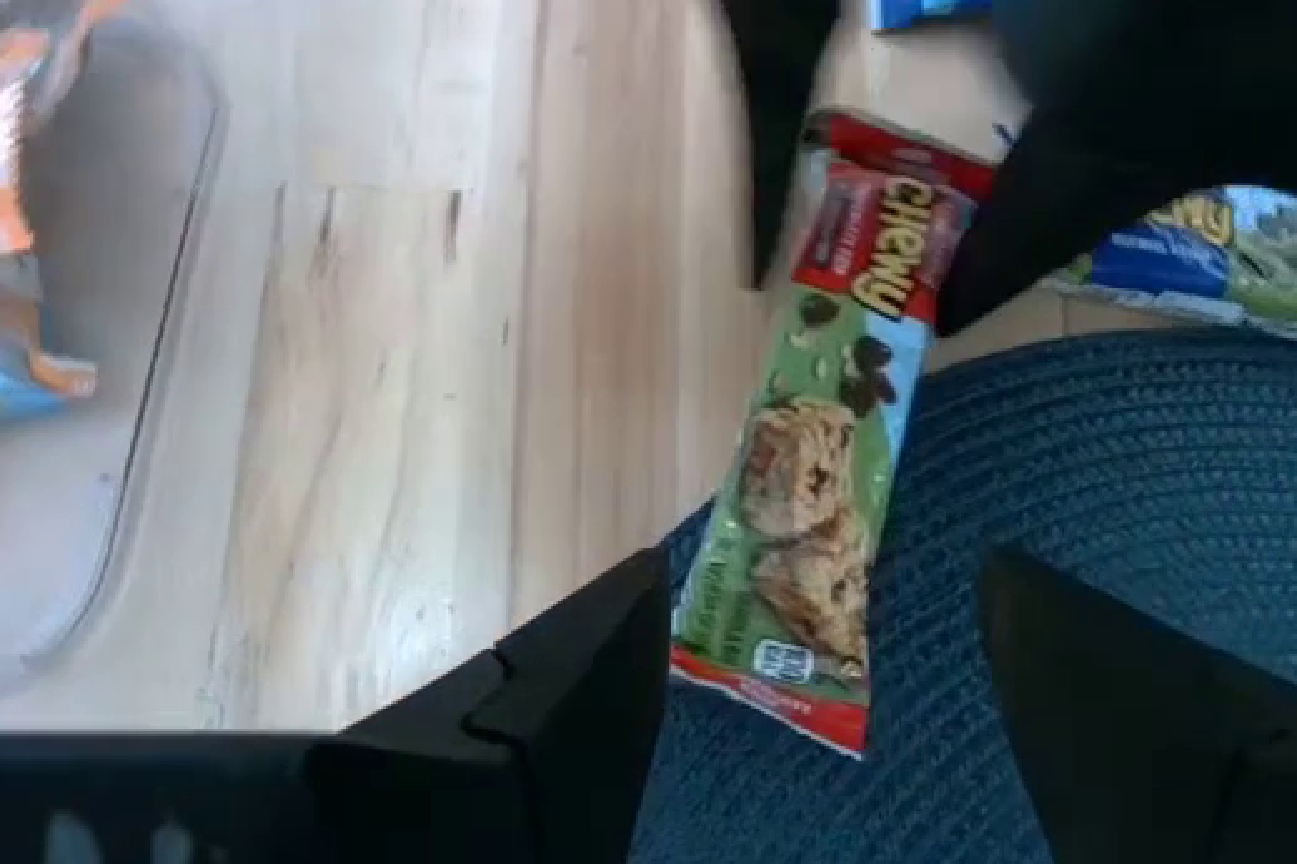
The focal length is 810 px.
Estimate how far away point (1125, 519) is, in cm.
17.2
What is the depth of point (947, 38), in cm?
20.2
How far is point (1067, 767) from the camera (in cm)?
8.1
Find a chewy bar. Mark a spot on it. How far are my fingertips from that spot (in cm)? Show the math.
Where the fingertips would meet: pixel (832, 588), depth ≈ 11.0 cm
Chewy bar: pixel (769, 614), depth ≈ 14.5 cm
Ahead = object depth - fingertip depth = 14.5 - 11.0 = 3.5 cm
Right of the fingertips ≈ -0.8 cm
Down from the fingertips ≈ 1.1 cm
Distance = √(ahead² + right² + down²) = √(3.5² + (-0.8)² + 1.1²) = 3.8 cm
